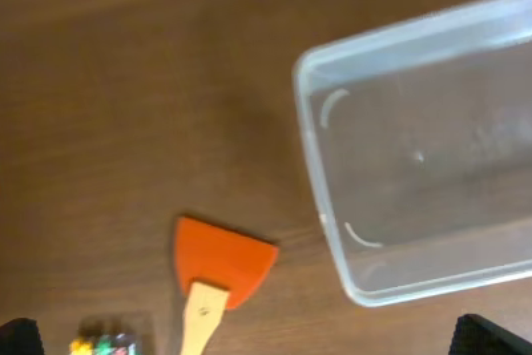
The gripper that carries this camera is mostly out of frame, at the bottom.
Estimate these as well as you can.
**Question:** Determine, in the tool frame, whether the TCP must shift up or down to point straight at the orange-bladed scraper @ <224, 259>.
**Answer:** Move the gripper down.

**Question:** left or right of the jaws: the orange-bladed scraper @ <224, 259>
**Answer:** Left for the orange-bladed scraper @ <224, 259>.

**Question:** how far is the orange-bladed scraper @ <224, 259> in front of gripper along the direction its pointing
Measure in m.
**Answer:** About 0.262 m, forward only.

